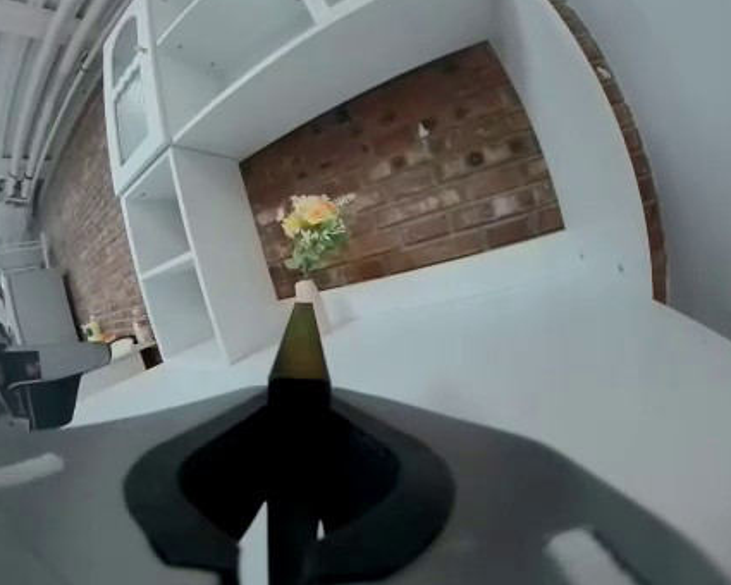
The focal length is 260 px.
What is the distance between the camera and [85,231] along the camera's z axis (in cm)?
107.6

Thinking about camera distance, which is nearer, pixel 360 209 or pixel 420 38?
pixel 420 38

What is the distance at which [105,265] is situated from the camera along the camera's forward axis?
105.7cm

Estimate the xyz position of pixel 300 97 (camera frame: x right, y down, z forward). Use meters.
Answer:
(-0.113, -0.393, 0.423)

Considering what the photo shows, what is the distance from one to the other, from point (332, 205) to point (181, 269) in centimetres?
44.7

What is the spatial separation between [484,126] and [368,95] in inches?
11.37

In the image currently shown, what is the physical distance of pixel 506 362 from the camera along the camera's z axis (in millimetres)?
299

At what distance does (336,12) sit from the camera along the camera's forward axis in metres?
0.25

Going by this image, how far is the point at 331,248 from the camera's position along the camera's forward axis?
486mm

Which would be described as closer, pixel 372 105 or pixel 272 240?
pixel 372 105

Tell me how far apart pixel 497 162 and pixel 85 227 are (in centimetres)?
224.8

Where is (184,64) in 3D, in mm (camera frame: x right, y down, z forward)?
(-448, -611, 416)

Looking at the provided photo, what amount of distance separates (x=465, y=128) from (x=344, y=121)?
0.30 m

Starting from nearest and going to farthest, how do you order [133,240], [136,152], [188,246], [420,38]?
[420,38] → [136,152] → [133,240] → [188,246]

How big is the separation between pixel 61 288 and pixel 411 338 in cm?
272.8

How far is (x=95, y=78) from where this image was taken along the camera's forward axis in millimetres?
734

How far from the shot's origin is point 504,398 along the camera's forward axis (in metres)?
0.24

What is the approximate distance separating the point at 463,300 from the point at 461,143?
34.9cm

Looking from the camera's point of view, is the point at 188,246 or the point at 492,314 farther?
the point at 188,246

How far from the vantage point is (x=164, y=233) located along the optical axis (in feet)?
1.94

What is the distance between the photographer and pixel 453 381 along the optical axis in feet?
0.97

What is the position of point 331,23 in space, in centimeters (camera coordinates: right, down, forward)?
(-2.3, -38.7, 26.0)

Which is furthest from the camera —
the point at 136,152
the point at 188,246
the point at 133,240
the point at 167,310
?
the point at 188,246
